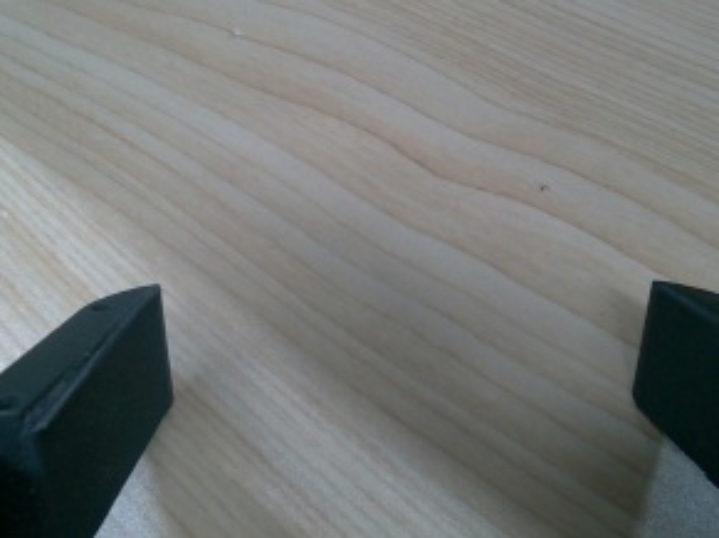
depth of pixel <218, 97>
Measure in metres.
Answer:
0.10 metres
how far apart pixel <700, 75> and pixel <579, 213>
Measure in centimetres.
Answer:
4 centimetres
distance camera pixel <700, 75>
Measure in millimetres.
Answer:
100 millimetres
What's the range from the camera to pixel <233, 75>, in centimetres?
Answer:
10 centimetres
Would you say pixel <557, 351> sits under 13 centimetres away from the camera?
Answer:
yes
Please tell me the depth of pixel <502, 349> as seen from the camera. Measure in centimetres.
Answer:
8 centimetres
